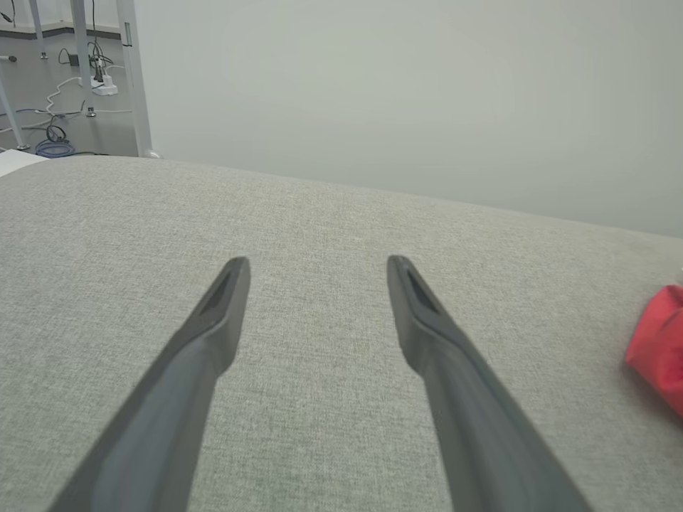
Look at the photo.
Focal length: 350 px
Q: What's the camera depth reading for the spot at (304, 253)? Roughly is fine. Reply in plain English.
A: It's about 27 centimeters away.
Q: Which of the spot at (144, 166) and the spot at (131, 246) is at the front, depth-wise? Reply in plain English.
A: The closer one is the spot at (131, 246).
Q: How far off is the spot at (318, 214) from whoever took this picture? Roughly is fine. Reply in plain English.
A: The spot at (318, 214) sits about 32 centimeters away.
Q: What is the distance between the camera and the spot at (97, 190)? Roughly is fine. Reply in plain English.
A: 30 centimeters or so.
Q: Could you check which is nearer to the camera, the spot at (19, 92) or the spot at (558, 321)? Reply in plain English.
A: The spot at (558, 321) is closer.
Q: Give the 3D distance separating the spot at (304, 253) and the spot at (131, 246). Roughly is fine. Reply in plain English.
A: 13 centimeters or so.
Q: Based on this photo, what's the distance between the spot at (144, 166) and the spot at (318, 214)? Roughly is fine. Reply in plain English.
A: Roughly 20 centimeters.
